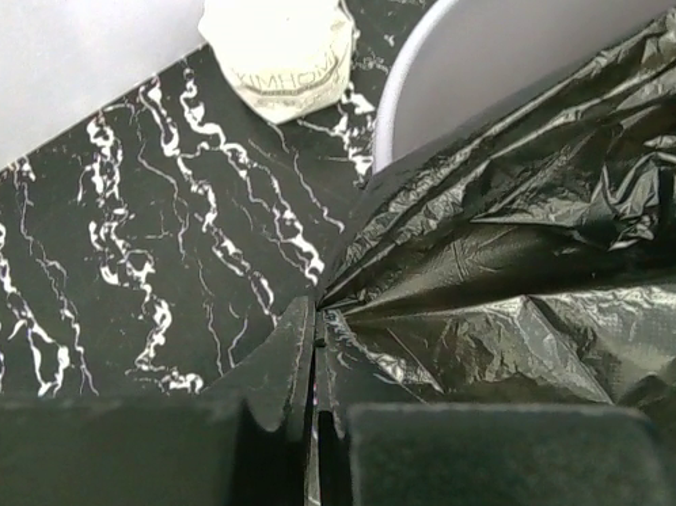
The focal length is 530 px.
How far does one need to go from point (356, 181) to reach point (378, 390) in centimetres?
44.6

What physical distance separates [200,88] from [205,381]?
32.0 cm

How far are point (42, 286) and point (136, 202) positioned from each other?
0.420 feet

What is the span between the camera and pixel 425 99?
25.9 centimetres

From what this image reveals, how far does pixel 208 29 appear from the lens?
1.562 ft

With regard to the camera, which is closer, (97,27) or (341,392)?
(341,392)

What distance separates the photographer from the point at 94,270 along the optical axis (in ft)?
1.74

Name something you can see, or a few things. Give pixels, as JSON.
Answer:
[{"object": "film", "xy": [536, 251]}]

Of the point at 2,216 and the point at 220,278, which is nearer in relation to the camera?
the point at 220,278

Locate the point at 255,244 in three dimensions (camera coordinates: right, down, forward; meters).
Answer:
(-0.080, -0.008, 0.514)

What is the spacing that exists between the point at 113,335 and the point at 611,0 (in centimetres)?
47.7

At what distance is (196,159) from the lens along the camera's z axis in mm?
555

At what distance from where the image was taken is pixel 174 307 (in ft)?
1.66

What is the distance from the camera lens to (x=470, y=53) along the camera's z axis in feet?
0.89

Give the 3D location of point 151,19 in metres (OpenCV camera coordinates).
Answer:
(-0.195, -0.244, 0.538)

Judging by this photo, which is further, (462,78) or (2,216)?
(2,216)

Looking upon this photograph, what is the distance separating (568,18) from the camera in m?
0.28

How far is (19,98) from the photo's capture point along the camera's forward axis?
526 millimetres
